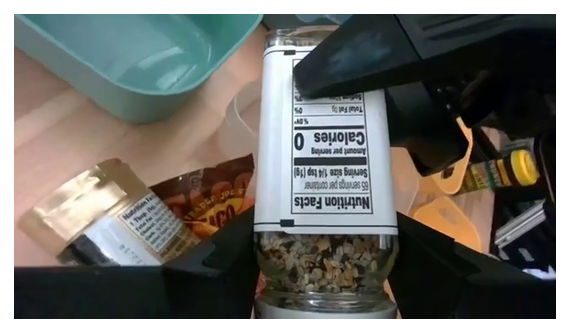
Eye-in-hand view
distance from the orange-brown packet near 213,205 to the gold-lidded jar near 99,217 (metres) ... 0.079
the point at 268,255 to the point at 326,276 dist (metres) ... 0.017
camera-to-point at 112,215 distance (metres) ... 0.142
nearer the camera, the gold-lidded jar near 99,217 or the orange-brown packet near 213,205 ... gold-lidded jar
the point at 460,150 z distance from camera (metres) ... 0.140
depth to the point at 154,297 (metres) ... 0.037
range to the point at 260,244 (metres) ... 0.078
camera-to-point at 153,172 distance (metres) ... 0.215
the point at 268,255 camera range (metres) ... 0.077
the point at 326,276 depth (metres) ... 0.074
